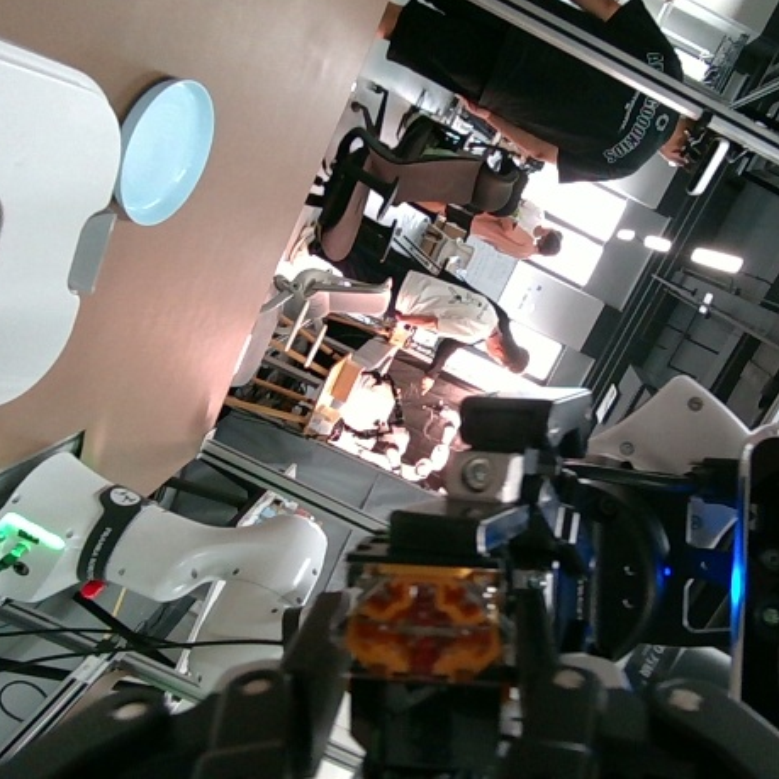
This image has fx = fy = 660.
(1) Width across the switch at <423, 616>, please. I need it in cm. No need to be exact. Digits only.
Solution: 3
(2) What's the distance from my viewpoint to the switch at <423, 616>? I need it in cm. No need to be exact. Digits only.
Solution: 13
